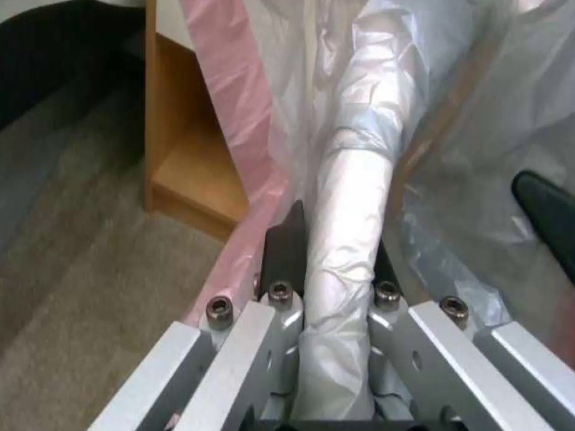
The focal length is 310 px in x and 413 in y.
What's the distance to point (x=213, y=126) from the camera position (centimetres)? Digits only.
68.6
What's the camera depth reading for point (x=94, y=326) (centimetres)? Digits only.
45.5
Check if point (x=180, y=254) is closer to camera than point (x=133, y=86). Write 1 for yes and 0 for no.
1
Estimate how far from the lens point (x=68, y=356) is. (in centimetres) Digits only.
42.6
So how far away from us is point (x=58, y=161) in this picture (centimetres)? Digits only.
57.7
